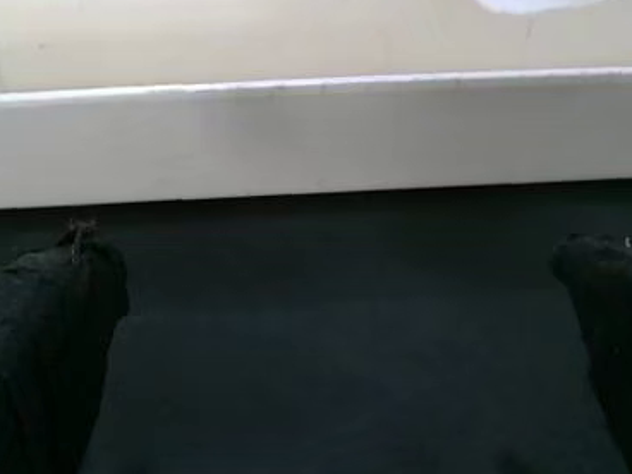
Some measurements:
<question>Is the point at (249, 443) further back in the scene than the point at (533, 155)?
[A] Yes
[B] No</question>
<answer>[B] No</answer>
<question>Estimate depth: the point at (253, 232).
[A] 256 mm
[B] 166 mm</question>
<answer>[B] 166 mm</answer>
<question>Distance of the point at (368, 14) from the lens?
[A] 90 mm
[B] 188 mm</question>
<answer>[B] 188 mm</answer>
